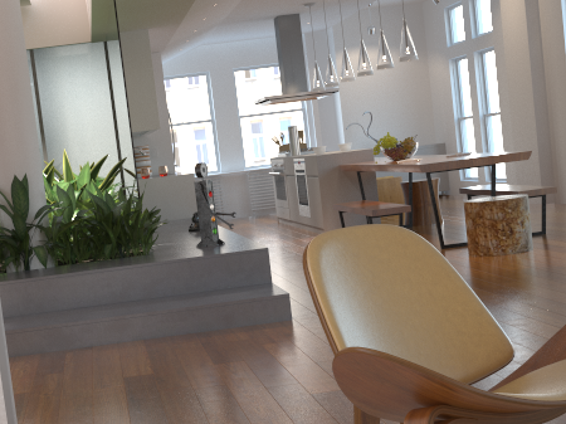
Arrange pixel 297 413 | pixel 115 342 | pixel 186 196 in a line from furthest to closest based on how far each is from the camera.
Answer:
1. pixel 186 196
2. pixel 115 342
3. pixel 297 413

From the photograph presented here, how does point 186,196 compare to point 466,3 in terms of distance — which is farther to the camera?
point 466,3

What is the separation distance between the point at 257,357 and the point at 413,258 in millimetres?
2259

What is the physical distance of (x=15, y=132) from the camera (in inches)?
284

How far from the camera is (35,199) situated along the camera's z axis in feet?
23.9

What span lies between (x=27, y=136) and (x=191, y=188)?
3.95 m

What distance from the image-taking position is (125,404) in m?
4.55

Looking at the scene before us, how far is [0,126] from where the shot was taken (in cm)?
720

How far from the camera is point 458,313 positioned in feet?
10.1

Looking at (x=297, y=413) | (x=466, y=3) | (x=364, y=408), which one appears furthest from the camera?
(x=466, y=3)

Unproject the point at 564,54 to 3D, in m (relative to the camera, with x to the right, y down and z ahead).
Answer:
(2.84, -1.59, 11.79)

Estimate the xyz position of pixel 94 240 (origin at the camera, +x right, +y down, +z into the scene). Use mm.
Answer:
(-1244, 190, 7306)

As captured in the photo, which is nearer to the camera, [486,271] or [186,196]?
[486,271]

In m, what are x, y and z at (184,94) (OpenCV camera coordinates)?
(-1.44, -1.70, 16.29)

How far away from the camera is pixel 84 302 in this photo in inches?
264

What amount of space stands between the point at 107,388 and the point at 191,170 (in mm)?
11477

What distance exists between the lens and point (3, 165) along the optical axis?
23.7 feet

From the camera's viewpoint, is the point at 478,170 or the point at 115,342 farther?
the point at 478,170

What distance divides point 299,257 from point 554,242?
85.0 inches

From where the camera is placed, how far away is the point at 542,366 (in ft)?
9.67

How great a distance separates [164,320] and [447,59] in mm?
9957

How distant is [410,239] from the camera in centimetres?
317

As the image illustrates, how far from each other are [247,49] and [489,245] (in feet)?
28.4
